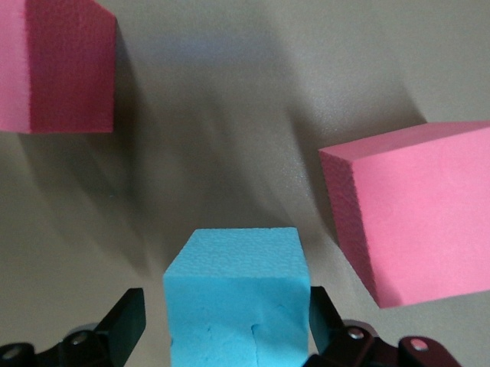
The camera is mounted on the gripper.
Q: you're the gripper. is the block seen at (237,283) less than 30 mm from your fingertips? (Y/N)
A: N
